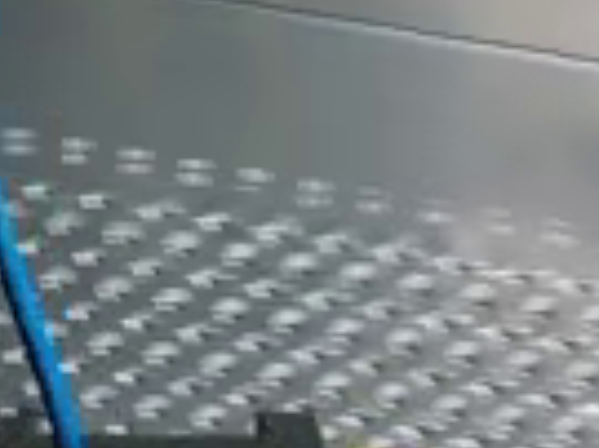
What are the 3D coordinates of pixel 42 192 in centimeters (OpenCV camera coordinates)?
(-8.6, -1.1, 44.5)

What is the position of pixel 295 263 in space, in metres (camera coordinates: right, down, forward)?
(-0.001, 0.013, 0.454)

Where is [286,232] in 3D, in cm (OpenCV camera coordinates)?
(-0.4, 0.3, 45.2)

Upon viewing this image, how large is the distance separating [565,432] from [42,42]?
0.221m

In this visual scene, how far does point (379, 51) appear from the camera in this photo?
43.9 centimetres

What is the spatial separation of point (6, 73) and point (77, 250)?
64 mm

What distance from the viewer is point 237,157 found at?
0.445m

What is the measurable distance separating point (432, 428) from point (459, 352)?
0.094ft

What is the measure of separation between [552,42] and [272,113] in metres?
0.089

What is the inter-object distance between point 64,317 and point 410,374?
0.120 m

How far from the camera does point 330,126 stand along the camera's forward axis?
1.457ft

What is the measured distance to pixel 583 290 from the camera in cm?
46.2

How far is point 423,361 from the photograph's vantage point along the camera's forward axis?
46.5cm

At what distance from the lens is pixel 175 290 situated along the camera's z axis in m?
0.454

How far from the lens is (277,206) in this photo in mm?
449

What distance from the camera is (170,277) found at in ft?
1.486

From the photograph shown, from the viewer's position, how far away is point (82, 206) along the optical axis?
445 mm
